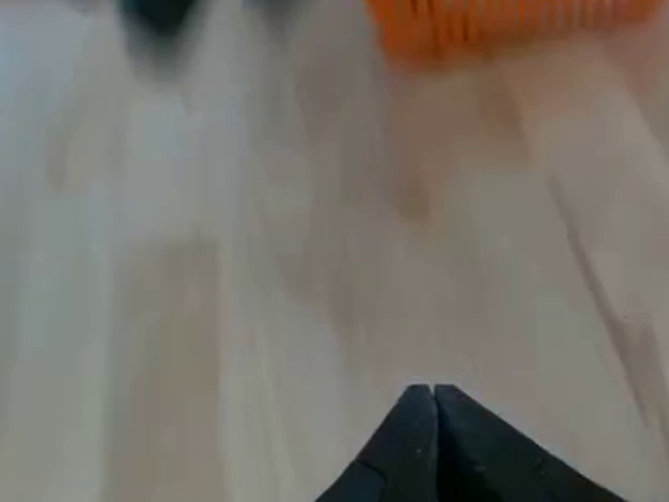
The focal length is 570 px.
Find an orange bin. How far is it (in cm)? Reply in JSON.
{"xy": [446, 18], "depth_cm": 24.9}
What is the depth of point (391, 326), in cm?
21.0
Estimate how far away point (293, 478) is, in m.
0.19
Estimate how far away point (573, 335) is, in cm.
19.5
